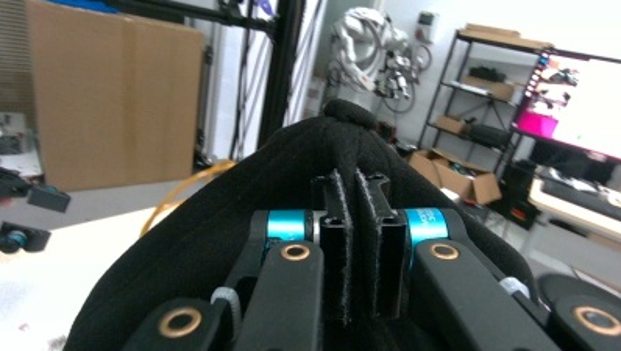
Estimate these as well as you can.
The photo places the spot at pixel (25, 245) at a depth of 0.33 m.
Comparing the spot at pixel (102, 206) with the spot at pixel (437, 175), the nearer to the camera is the spot at pixel (102, 206).
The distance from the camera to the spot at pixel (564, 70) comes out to 1.44 m.
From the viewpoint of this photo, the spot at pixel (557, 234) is 1.55 m away.
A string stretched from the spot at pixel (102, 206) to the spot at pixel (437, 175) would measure 2.27 m.
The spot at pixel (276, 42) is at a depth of 1.39 m.
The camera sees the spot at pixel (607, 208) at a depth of 1.25 m.
